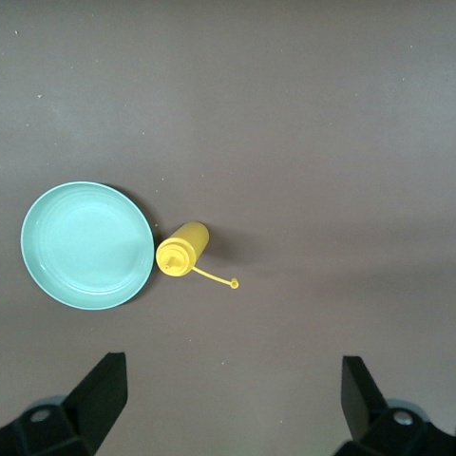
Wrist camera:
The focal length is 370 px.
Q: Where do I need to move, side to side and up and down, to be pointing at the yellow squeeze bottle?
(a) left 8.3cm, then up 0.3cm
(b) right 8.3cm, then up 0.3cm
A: a
